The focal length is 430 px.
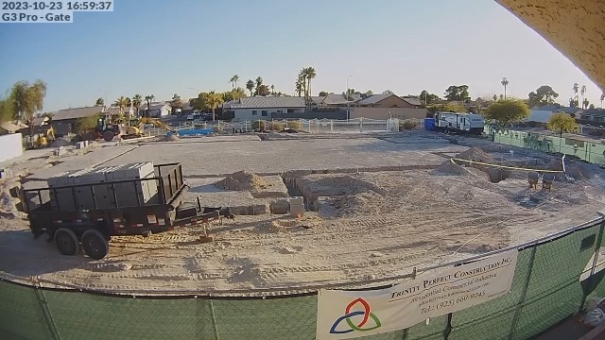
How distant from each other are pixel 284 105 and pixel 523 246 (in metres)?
68.3

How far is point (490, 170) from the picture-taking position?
23359mm

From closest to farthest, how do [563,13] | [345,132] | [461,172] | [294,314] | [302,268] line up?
[563,13]
[294,314]
[302,268]
[461,172]
[345,132]

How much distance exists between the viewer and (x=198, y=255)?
434 inches

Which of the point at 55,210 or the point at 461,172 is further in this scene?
the point at 461,172

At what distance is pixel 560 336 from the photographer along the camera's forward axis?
18.0ft

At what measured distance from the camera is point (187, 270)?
33.2 ft

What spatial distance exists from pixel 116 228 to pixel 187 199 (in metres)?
6.16

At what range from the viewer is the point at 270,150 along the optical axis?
109ft

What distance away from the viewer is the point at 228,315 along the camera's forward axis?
414 centimetres

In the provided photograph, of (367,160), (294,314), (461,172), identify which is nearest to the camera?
(294,314)

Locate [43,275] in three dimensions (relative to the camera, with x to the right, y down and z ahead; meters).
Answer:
(-6.07, 2.47, 10.06)

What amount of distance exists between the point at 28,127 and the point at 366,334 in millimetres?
66589

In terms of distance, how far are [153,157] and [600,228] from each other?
94.4 feet

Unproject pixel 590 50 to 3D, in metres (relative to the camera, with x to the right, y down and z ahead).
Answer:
(1.08, -0.45, 1.61)

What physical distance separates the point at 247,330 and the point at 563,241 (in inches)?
160

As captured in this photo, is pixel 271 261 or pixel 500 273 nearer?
pixel 500 273

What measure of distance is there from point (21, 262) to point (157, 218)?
3.66 metres

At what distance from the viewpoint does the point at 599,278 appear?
625 cm

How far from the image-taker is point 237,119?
231 ft

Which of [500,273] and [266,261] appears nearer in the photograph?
[500,273]

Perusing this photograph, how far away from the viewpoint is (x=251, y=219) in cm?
1424

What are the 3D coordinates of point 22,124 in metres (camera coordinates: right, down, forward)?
(-39.18, -6.41, 60.12)
